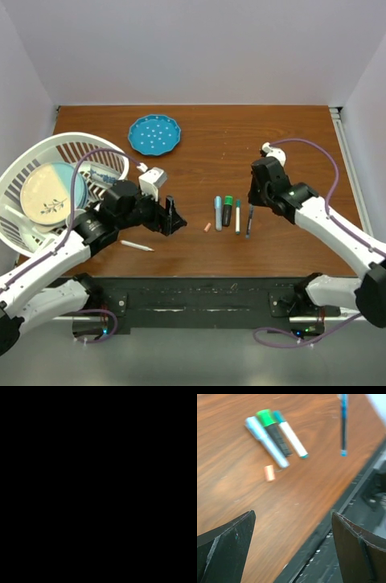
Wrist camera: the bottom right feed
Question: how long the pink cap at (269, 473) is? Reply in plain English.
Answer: My estimate is 32 mm.

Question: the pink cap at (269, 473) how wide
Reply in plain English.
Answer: I'd estimate 20 mm.

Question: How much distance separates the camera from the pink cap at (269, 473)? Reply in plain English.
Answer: 305 mm from the camera.

